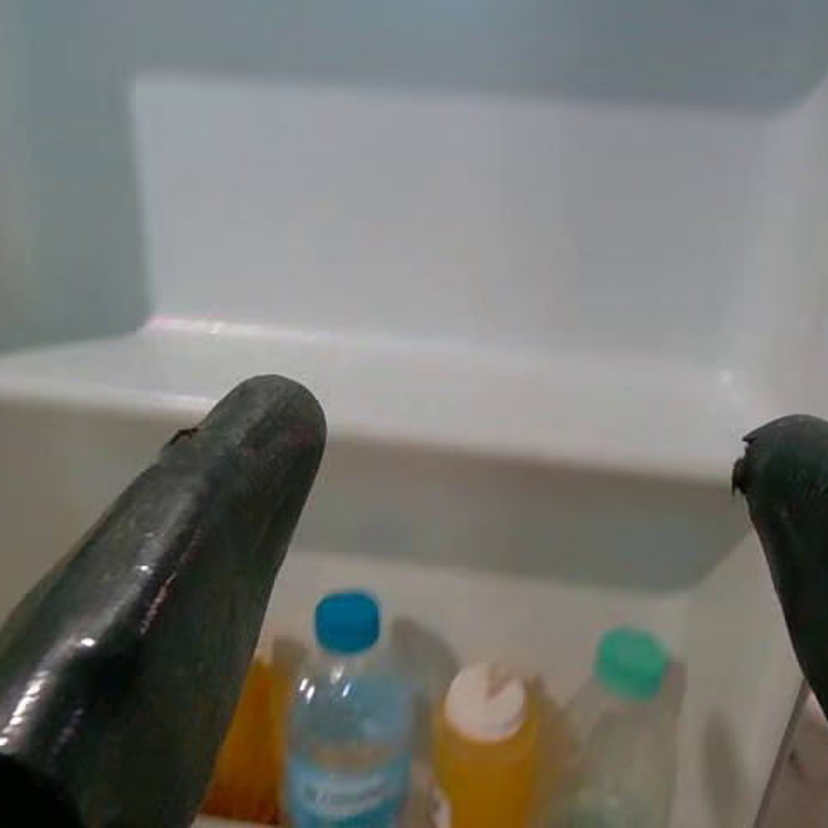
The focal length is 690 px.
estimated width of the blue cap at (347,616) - 2.5 cm
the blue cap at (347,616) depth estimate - 27.3 cm
